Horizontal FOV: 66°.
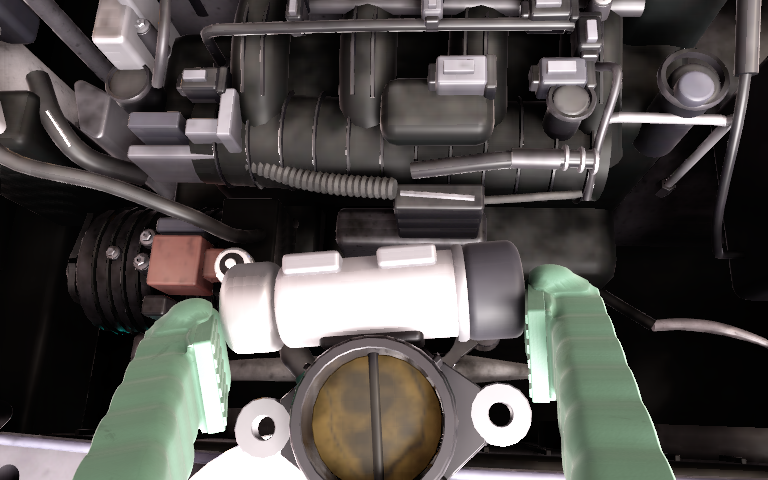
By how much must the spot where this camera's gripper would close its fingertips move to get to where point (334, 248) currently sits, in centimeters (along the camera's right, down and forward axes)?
(-4.6, -2.8, 36.6)

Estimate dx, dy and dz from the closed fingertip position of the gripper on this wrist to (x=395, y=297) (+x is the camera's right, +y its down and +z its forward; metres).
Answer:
(0.008, -0.015, -0.014)

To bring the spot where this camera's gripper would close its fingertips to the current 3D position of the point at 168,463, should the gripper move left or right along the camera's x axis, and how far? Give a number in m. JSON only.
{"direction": "left", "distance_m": 0.046}

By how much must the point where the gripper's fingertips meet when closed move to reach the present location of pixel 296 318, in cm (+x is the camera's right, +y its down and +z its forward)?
(-2.9, -0.7, -1.1)

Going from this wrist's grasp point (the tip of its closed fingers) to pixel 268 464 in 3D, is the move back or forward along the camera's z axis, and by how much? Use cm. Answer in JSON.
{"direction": "forward", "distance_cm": 6.5}

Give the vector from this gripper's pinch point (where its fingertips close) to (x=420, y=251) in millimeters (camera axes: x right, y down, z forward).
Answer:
(17, -32, -13)

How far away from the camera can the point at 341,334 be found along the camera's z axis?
222 mm

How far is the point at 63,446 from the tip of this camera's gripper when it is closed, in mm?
199

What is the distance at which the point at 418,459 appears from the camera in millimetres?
214

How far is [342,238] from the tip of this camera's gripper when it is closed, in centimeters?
26.0

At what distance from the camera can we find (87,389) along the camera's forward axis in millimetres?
701

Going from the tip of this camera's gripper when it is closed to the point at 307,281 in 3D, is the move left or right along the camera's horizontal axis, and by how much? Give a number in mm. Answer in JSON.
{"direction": "left", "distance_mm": 25}

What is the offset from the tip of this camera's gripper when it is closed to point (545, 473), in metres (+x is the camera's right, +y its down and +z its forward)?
(0.083, 0.079, 0.061)

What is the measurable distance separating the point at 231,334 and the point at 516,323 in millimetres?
105

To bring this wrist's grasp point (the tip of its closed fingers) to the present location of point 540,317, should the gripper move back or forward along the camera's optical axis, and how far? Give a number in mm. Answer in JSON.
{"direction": "back", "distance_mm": 41}

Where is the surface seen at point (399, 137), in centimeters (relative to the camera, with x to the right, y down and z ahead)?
(1.0, -6.8, 39.5)

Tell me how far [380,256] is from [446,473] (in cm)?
8.7

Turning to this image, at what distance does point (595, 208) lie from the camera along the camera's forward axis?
58.6cm

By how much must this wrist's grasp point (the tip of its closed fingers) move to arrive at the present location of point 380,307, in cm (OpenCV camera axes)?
(0.2, -1.2, -1.4)

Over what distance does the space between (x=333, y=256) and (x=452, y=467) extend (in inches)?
3.64
